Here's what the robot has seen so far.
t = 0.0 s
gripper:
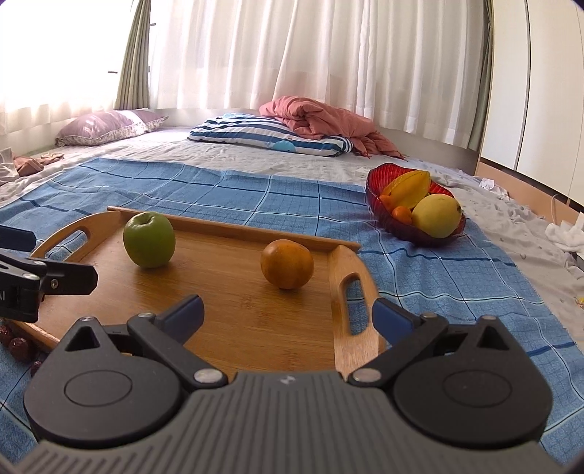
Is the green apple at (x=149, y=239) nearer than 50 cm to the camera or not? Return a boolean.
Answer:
true
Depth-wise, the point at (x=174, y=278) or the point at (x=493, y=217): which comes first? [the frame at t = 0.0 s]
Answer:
point at (x=174, y=278)
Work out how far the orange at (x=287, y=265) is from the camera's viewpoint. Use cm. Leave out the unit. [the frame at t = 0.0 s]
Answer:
25.4
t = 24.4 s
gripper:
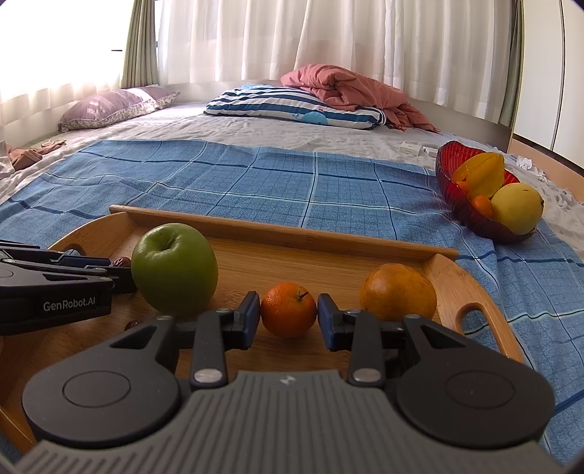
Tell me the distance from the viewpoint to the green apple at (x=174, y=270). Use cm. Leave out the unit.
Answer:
15.1
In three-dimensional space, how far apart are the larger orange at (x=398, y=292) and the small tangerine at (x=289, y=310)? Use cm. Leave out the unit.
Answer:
6.8
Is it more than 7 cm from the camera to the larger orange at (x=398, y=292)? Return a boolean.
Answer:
true
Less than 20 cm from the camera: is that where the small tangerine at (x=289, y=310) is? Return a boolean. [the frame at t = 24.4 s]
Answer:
true
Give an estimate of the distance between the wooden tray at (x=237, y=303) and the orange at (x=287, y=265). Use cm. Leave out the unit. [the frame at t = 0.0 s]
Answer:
6.0
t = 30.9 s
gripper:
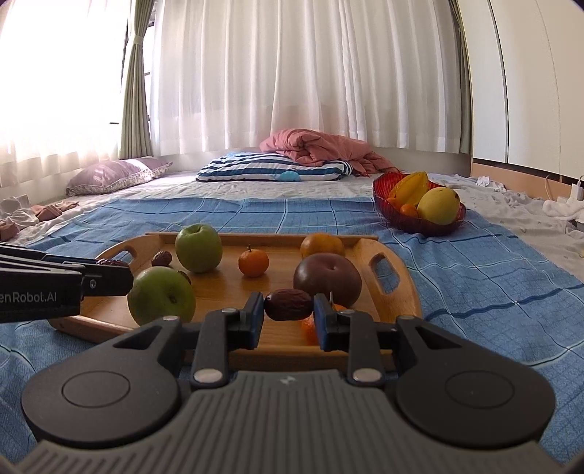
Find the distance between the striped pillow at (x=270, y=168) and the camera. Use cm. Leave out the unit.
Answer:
118.7
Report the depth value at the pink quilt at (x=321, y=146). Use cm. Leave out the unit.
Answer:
118.6
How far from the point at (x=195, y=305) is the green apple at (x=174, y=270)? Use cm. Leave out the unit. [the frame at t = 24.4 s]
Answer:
3.0
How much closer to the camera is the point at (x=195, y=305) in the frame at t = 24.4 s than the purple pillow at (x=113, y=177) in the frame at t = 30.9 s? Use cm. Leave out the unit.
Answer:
102.8
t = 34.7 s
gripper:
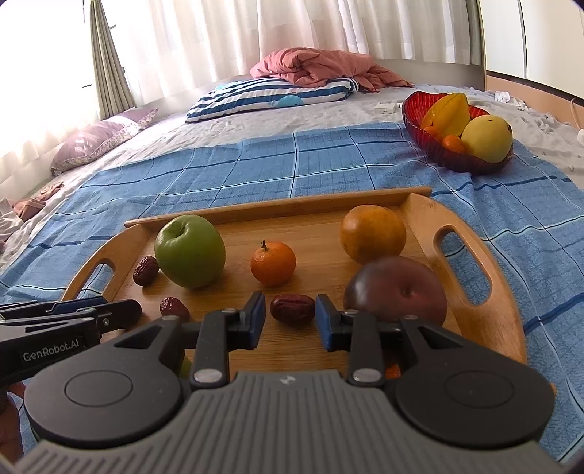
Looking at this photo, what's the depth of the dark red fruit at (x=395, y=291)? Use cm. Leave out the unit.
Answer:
14.0
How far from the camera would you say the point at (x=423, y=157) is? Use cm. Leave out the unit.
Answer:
39.8
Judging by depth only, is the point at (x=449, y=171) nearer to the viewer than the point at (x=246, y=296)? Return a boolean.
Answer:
false
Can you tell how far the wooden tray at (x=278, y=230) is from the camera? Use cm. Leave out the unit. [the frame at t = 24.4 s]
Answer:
25.3
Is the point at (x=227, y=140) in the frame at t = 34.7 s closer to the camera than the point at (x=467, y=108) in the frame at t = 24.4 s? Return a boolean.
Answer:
true
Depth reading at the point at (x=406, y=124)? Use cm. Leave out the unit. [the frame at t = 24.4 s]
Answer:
119.9
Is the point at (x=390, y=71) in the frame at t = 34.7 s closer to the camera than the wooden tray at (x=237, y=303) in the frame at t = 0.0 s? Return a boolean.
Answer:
false
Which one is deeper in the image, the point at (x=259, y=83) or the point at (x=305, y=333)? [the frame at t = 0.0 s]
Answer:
point at (x=259, y=83)
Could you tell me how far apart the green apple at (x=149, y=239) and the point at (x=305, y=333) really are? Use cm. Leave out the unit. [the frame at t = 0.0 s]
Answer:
17.8
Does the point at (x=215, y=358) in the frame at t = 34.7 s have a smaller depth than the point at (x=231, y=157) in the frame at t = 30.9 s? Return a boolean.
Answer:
true
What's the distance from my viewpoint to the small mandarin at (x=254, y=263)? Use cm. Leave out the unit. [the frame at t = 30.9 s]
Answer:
31.3
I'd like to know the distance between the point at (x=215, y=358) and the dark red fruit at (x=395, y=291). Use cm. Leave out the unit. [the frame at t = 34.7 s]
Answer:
10.9
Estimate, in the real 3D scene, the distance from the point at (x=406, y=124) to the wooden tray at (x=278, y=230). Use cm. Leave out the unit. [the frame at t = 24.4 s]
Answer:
124.3
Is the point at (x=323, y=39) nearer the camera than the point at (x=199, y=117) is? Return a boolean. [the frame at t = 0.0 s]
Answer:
true
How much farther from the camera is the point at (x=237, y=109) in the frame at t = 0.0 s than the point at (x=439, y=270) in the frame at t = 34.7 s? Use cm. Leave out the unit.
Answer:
137.7
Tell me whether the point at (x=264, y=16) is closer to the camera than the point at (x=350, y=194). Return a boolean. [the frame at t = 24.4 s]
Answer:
false
